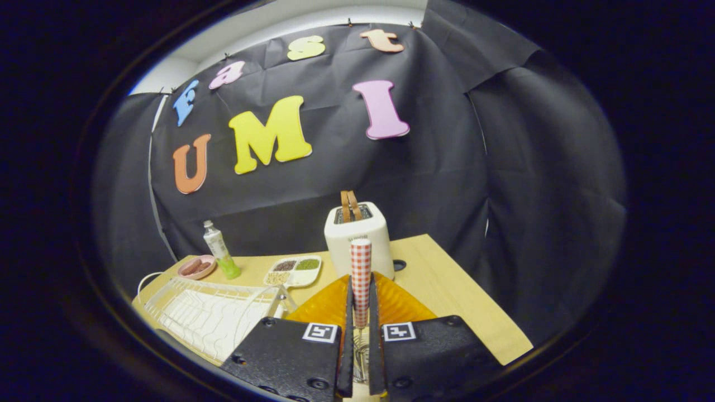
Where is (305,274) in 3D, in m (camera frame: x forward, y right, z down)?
(0.434, -0.155, 0.213)

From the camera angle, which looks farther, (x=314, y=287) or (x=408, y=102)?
(x=408, y=102)

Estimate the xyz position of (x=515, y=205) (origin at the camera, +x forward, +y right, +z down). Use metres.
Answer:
(0.498, 0.581, 0.002)

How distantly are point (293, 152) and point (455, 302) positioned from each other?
681 mm

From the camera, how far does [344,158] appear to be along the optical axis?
60.3 cm

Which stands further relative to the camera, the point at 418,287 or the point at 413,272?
the point at 413,272

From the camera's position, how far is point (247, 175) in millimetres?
582

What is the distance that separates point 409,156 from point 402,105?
0.232m

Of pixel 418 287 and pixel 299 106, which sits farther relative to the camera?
pixel 299 106

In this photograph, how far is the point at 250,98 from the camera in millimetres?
504

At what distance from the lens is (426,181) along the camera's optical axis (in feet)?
2.109

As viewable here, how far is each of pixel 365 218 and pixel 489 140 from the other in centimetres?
64.8

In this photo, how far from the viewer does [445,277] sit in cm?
34.0

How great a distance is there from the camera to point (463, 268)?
0.756 metres

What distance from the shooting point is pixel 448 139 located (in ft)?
1.998

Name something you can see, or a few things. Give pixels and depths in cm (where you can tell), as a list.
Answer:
- orange plate [323, 304]
- spoon [361, 278]: 10.6 cm

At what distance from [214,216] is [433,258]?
86.7 centimetres

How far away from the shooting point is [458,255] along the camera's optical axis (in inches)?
28.90
